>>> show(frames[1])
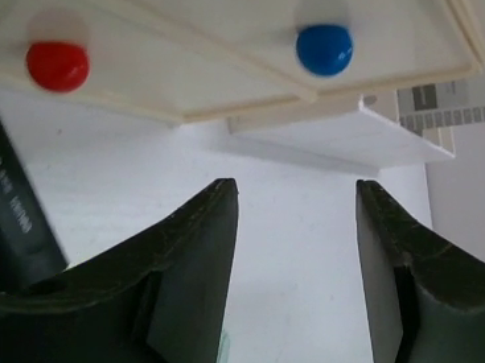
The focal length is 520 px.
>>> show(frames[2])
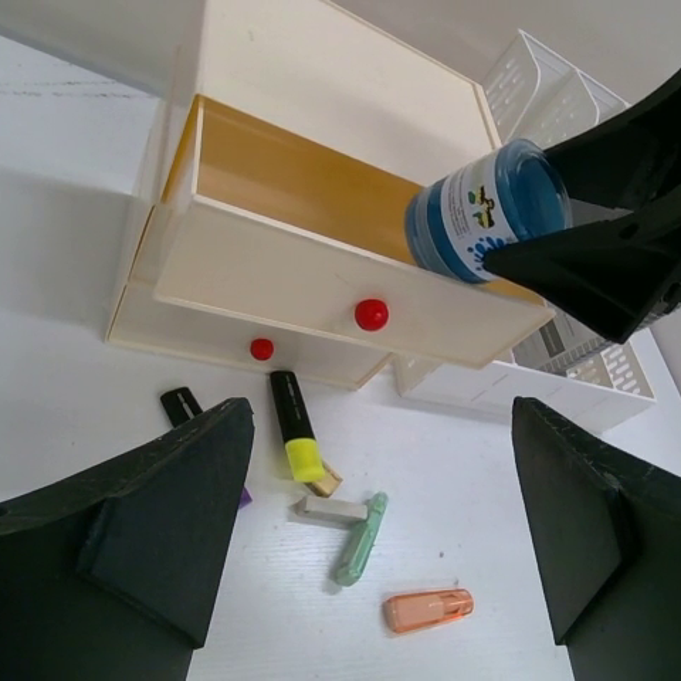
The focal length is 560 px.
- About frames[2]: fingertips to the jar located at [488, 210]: 15 cm
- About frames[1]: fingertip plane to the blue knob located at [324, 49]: 4 cm
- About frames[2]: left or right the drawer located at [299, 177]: left
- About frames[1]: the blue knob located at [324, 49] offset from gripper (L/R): 1 cm right
